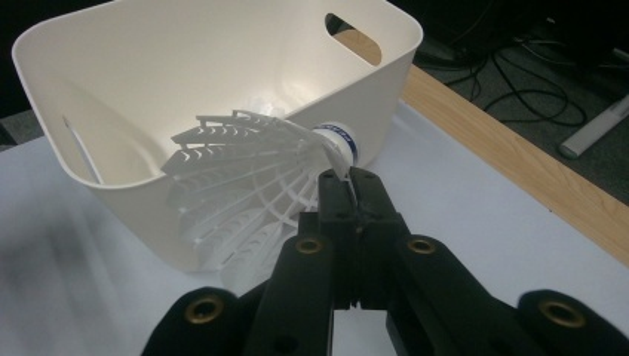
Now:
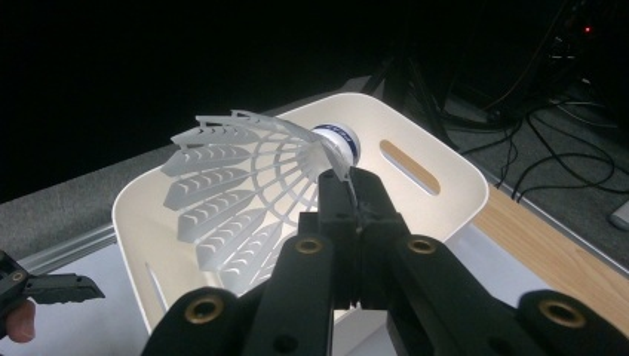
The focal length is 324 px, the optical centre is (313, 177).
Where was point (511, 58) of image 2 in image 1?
out of view
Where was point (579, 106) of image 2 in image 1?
[541, 44]
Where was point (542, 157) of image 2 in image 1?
[503, 94]
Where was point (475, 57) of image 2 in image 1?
out of view
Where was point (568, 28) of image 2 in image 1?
out of view
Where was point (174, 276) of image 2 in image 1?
[106, 147]
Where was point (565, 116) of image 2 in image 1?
[528, 54]
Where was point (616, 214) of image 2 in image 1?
[564, 144]
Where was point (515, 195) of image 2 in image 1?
hidden
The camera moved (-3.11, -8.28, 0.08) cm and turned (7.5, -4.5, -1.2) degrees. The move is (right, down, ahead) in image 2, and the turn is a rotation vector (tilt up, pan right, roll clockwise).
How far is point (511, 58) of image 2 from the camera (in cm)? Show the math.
In image 1: out of view, so can't triangulate
Depth: about 124.3 cm
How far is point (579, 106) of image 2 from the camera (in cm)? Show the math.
In image 1: (541, 44)
Lens distortion: small
With the camera's turn undone = (541, 44) rotated by (-7.5, 4.5, 1.2) degrees = (572, 90)
Parallax in y = 90 - 106 = -16 px
Pixels from centre = 90 - 177 = -87 px
Depth = (focal length * move down - pixels from centre * move ahead) / parallax = (324 * (-8.28) - (-87) * 0.08) / (-16) = (-2682.72 - (-6.96)) / (-16) = -2675.76 / (-16) = 167.2 cm
